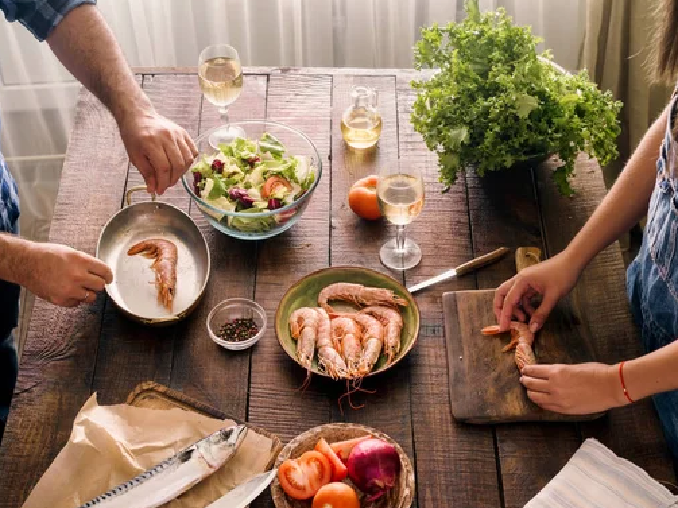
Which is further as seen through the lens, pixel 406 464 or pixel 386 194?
pixel 386 194

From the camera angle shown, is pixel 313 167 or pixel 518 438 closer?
pixel 518 438

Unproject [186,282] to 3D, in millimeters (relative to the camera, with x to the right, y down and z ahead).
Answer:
(-317, 59, 1752)

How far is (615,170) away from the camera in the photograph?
10.4 feet

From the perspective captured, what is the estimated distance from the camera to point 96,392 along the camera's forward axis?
1552 mm

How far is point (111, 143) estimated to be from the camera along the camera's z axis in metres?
2.05

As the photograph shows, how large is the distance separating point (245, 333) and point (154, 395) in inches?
8.4

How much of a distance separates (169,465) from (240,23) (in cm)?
200

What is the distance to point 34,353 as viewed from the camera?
1.63 m

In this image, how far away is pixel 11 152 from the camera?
10.8 feet

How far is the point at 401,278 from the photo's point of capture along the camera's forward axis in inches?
69.4

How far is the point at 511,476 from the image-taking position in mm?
1448

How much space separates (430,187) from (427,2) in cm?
129

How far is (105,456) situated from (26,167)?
2.15 meters

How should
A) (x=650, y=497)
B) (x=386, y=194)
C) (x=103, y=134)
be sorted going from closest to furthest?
1. (x=650, y=497)
2. (x=386, y=194)
3. (x=103, y=134)

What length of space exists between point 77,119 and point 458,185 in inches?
37.8

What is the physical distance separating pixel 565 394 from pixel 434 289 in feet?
1.23

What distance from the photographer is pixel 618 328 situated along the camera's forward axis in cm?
167

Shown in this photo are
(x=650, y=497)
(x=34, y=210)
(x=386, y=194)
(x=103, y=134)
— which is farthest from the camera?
(x=34, y=210)

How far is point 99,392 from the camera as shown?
1.57m

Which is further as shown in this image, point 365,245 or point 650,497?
point 365,245

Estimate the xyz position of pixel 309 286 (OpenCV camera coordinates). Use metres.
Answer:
(-0.06, 0.07, 1.73)

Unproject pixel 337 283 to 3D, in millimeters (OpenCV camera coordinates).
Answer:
(-3, 61, 1733)
